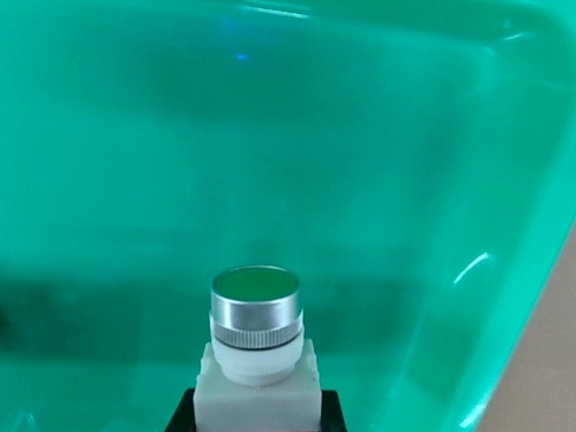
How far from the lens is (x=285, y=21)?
135 mm

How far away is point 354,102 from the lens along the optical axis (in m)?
0.147

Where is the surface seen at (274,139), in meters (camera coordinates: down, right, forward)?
(-0.025, -0.004, 0.151)

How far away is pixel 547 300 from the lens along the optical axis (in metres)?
0.188

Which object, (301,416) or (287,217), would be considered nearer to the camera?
(301,416)

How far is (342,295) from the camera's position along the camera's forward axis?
180 millimetres

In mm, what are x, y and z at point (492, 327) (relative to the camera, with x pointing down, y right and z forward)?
(39, 71, 157)

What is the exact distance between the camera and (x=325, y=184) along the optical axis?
159 millimetres

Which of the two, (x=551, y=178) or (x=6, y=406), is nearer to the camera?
(x=551, y=178)

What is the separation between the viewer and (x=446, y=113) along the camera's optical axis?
0.150 meters

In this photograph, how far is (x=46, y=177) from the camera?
0.151m

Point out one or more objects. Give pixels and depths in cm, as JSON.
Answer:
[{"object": "green tray", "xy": [380, 131], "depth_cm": 15.2}, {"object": "green-capped button", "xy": [254, 344], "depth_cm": 13.0}]

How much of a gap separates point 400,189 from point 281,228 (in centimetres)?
4.4

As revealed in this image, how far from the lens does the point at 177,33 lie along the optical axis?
13.5 centimetres

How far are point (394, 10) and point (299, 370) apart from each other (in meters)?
0.111

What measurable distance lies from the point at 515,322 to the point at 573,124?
0.068 meters

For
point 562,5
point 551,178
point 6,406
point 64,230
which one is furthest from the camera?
point 6,406

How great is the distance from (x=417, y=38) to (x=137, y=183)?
3.92 inches
